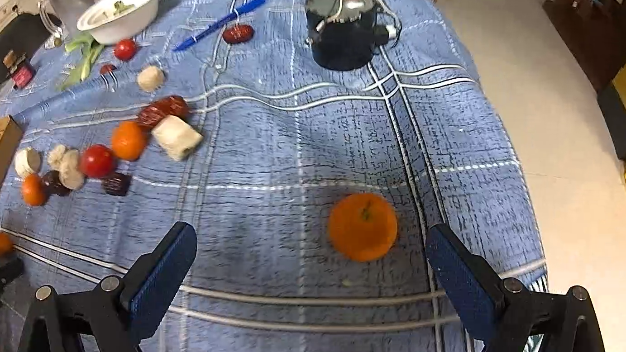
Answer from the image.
Input: Which direction should the orange at pixel (361, 222) be pushed, away from the camera or toward the camera, so it ends up the same distance from the lens as the blue pen at pixel (260, 0)?
Output: away from the camera
Input: Moving your eyes downward from the top of the picture, which do you hit first: the orange at pixel (361, 222) or the blue pen at pixel (260, 0)?
Output: the blue pen
Input: Is the claim 'the orange at pixel (361, 222) is nearer the camera than the blue pen at pixel (260, 0)' false?
Output: no
Input: If the orange at pixel (361, 222) were shoved straight toward the blue pen at pixel (260, 0), which way would it slide in the camera's view, left or right?
Output: left
Input: To bring the blue pen at pixel (260, 0) toward the orange at pixel (361, 222), should the gripper drag it rightward in the image?
Output: yes
Input: Reading the photo row by row from the bottom, which of the orange at pixel (361, 222) or the blue pen at pixel (260, 0) would you reach first?
Output: the orange
